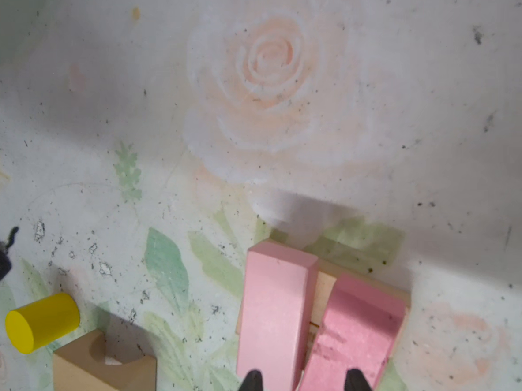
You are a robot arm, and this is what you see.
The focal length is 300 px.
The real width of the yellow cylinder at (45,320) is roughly 2.8 centimeters.
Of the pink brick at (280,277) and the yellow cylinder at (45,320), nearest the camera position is the pink brick.
